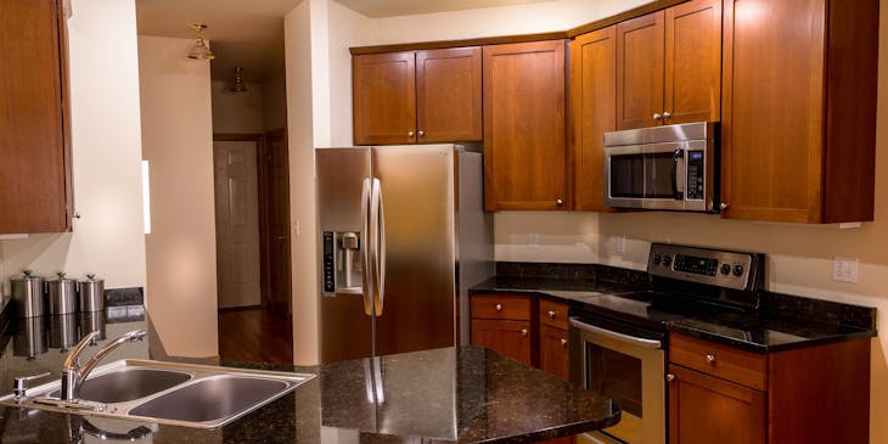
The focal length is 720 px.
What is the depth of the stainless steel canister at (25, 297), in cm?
310.5
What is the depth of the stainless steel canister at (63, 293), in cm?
316.6
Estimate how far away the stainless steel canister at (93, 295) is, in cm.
325.6
